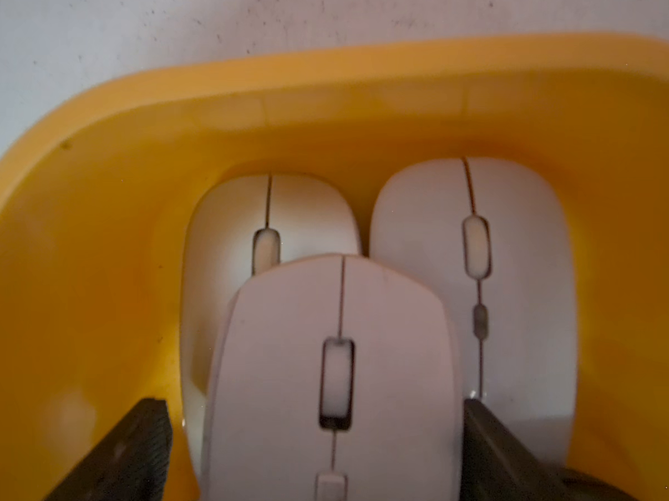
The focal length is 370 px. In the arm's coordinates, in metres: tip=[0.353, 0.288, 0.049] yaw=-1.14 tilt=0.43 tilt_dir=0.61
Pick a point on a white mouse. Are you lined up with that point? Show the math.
White mouse: at (469, 225)
Going straight down, the gripper lands at: (322, 421)
Gap right in the picture ≈ 0.039 m
Gap up in the picture ≈ 0.047 m
Picture right, in the arm's axes = (cos(yaw), sin(yaw)) = (cos(-1.14), sin(-1.14)) = (0.418, -0.909)
Picture up, in the arm's axes = (-sin(yaw), cos(yaw)) = (0.909, 0.418)
Move = gap right × picture right + gap up × picture up = 0.039 × (0.418, -0.909) + 0.047 × (0.909, 0.418) = (0.059, -0.016) m
Target = tip + move = (0.353, 0.288) + (0.059, -0.016) = (0.412, 0.272) m
Distance to move = √(0.059² + (-0.016)²) = 0.061 m
Lined up (within 0.02 m)? 0.061 ≥ 0.02, so no
